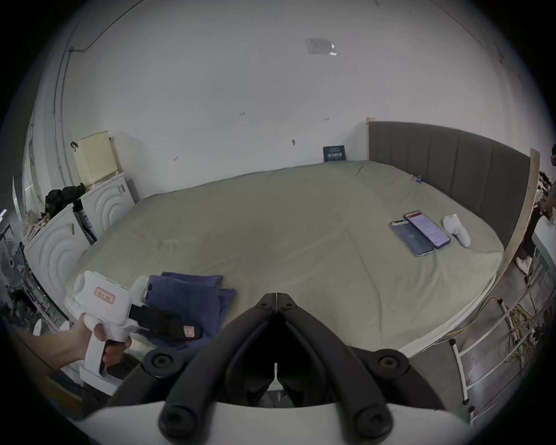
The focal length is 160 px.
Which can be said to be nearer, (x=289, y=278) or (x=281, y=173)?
(x=289, y=278)

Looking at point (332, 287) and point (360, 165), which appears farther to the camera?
point (360, 165)

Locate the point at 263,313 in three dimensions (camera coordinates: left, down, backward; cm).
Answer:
(0.8, 5.0, -8.1)

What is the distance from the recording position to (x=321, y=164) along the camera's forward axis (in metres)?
1.067

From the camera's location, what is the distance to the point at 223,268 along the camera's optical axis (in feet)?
1.224

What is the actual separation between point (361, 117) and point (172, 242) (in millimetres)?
1444

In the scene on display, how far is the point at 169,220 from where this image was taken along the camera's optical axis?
663 millimetres

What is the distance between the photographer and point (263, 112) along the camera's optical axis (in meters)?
1.006

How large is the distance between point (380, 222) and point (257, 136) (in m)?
1.028

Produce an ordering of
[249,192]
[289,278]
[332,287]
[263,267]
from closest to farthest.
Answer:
[332,287] → [289,278] → [263,267] → [249,192]

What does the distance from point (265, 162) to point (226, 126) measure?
406mm

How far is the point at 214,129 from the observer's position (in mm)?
1050

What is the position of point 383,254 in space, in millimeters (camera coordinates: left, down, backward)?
(-244, 74, -327)

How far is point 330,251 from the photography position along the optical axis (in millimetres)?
371

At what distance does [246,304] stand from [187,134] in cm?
131.4

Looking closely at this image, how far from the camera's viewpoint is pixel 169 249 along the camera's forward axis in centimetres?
46.7

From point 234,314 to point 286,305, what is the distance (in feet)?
0.761

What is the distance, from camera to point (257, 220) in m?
0.540

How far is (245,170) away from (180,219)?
718 millimetres

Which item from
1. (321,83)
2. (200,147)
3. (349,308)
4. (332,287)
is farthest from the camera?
(200,147)

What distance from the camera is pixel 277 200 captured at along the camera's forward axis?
0.647 m

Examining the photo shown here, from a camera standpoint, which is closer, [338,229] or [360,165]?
[338,229]

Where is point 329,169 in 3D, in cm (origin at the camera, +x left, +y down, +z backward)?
(-31.2, -32.4, -93.9)
